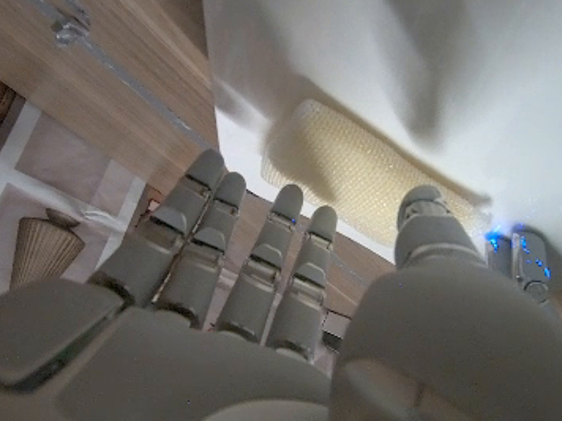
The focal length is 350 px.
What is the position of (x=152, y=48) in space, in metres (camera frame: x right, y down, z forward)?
(-0.074, -0.084, 0.208)

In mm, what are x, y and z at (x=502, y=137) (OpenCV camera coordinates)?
(73, -21, 120)

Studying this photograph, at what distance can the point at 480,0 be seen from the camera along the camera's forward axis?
0.291 feet

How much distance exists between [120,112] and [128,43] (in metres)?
0.118

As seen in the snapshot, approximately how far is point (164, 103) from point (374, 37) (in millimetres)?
192

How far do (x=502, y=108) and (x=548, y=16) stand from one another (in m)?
0.028

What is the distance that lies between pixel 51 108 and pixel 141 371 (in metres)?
0.447

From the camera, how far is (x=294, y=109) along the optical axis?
151 millimetres

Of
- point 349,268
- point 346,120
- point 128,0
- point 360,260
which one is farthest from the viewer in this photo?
point 349,268

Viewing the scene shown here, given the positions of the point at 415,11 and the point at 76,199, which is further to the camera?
the point at 76,199

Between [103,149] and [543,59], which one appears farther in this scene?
[103,149]

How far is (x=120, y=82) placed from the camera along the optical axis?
26.9 centimetres

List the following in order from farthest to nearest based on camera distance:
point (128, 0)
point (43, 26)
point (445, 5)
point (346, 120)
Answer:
point (43, 26), point (128, 0), point (346, 120), point (445, 5)

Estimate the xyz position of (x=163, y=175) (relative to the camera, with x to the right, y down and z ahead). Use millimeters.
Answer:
(-148, -38, 444)

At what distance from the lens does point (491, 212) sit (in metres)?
0.153

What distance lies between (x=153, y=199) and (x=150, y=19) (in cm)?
37.5

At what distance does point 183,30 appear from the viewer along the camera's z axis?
18.2cm

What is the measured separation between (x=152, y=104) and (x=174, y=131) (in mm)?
31

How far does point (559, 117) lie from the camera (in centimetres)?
10.5

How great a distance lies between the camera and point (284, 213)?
142 millimetres

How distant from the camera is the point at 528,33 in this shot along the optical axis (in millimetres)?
90

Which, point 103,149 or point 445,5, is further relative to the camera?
point 103,149

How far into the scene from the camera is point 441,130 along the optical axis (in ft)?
0.420
